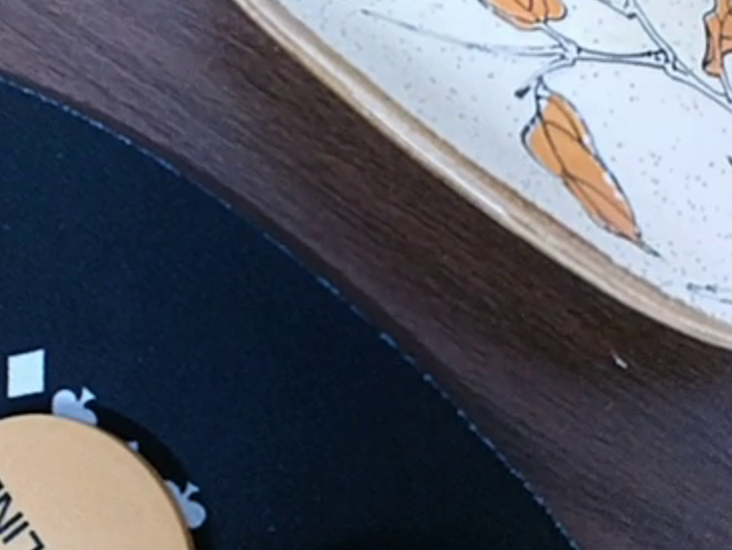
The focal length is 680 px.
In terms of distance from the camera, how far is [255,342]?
10.2 cm

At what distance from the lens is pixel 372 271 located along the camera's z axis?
108 millimetres

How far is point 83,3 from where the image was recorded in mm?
117

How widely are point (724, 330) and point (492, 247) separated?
40mm

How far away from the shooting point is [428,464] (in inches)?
3.89

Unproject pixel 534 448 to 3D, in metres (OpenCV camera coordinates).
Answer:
(0.027, 0.027, 0.103)

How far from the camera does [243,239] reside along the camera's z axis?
0.105 meters

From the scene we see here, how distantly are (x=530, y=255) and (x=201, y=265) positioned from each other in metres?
0.053

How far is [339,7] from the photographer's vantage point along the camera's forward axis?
0.313 feet

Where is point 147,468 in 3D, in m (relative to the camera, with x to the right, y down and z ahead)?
(-0.032, 0.028, 0.094)

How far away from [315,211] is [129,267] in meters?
0.031

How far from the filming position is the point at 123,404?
9.9 cm

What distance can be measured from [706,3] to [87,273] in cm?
12.1

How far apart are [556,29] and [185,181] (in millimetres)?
67

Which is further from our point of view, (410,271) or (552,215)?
(410,271)

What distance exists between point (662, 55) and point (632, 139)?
2.0 centimetres

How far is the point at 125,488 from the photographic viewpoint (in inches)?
3.67

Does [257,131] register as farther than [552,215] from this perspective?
Yes

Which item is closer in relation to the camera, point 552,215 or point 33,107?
point 552,215

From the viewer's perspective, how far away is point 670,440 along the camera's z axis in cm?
10.4

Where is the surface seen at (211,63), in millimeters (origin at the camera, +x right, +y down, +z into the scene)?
(-27, -38, 115)
